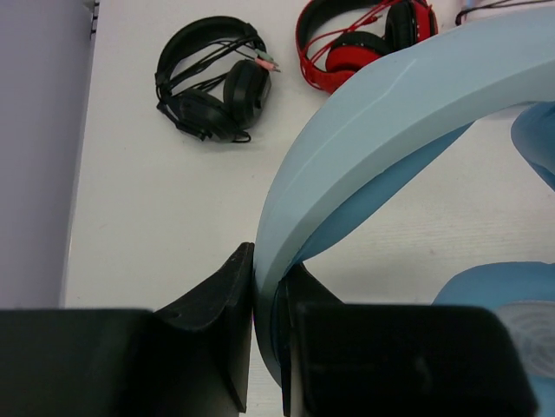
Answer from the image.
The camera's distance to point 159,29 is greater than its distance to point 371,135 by 18.6 inches.
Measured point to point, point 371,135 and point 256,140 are 15.9 inches apart.
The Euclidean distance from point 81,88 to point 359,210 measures 25.3 inches.
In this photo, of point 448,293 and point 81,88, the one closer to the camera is point 448,293.
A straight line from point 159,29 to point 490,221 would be 22.2 inches long.
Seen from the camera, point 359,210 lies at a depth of 4.1 inches.
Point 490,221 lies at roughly 15.3 inches from the camera.
